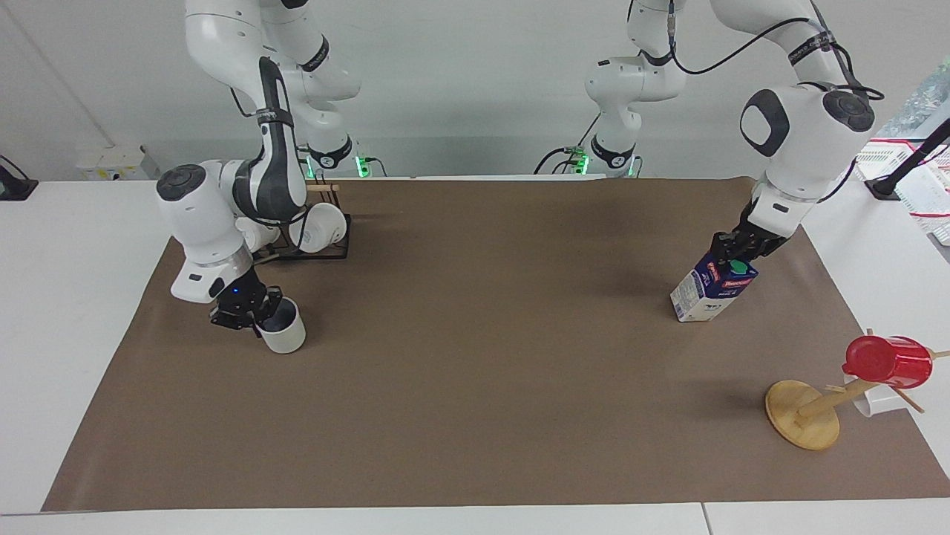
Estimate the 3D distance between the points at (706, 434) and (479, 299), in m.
0.519
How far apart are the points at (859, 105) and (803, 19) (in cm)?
21.0
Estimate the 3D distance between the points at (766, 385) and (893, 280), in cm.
49.0
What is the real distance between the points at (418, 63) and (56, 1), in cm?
111.9
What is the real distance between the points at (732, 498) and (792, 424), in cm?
19.4
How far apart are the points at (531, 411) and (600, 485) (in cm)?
17.3
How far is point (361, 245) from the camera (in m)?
1.110
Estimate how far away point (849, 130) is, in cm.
59.5
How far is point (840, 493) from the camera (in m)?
0.811
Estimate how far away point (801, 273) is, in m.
1.083
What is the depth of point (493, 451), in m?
0.837
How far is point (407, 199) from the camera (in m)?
1.205
